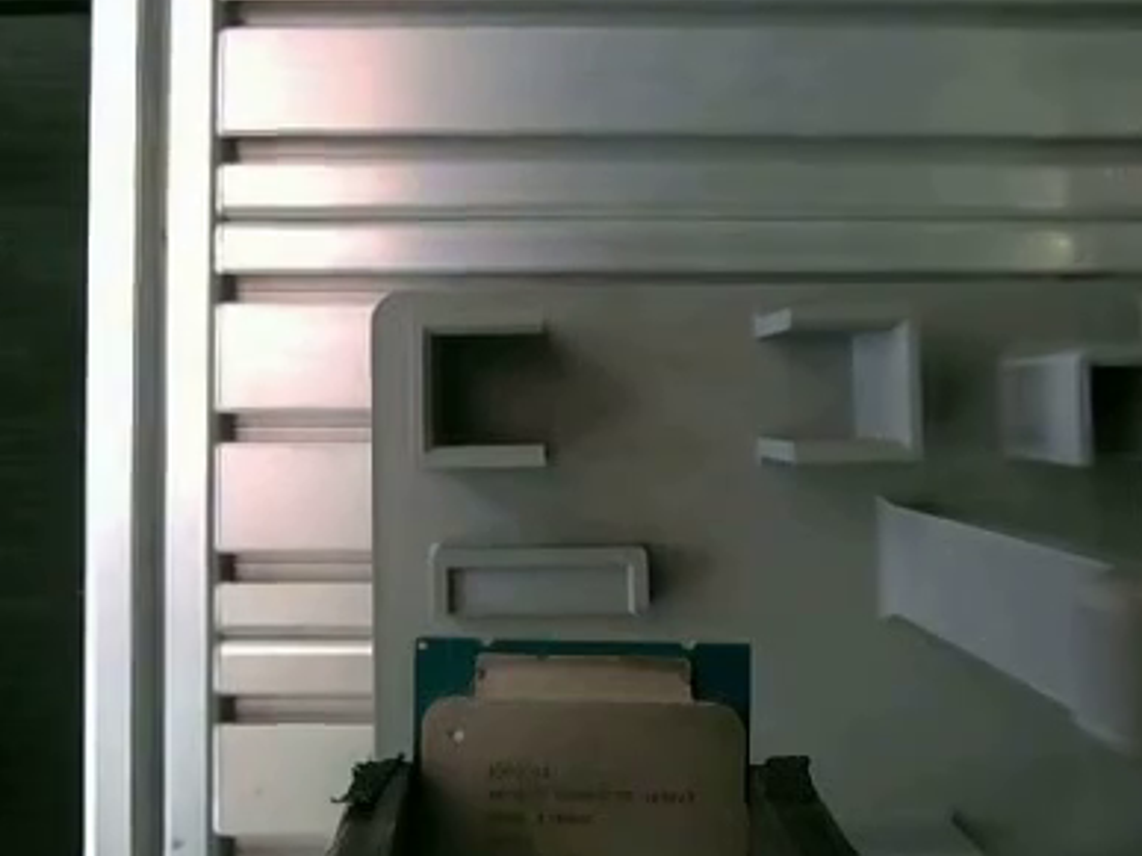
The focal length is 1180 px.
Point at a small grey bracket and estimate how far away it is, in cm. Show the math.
Position in the image: (476, 580)
Opposite edges: (434, 581), (647, 584)
Span in the image = sqrt((647 - 434)^2 + (584 - 581)^2) = 213 px
True span: about 5.7 cm
Depth = focal length * true span / span in the image = 1180 * 5.7 / 213 = 31.6 cm
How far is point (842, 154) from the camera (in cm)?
33.8
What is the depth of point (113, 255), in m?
0.34
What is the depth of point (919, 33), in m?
0.34
